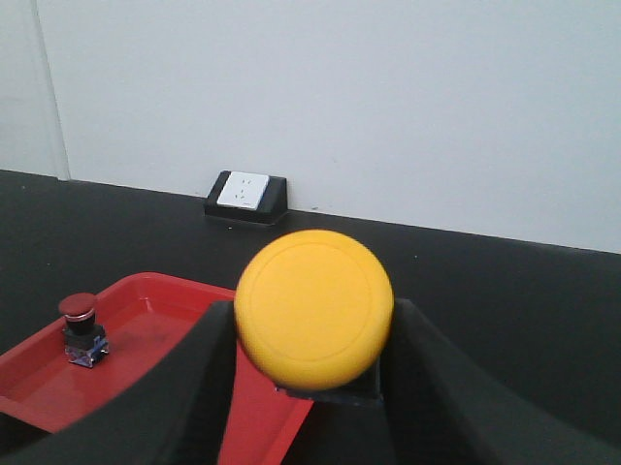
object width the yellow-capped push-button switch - 3.7 cm
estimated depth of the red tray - 64.6 cm
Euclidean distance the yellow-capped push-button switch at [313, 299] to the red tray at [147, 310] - 58.9 cm
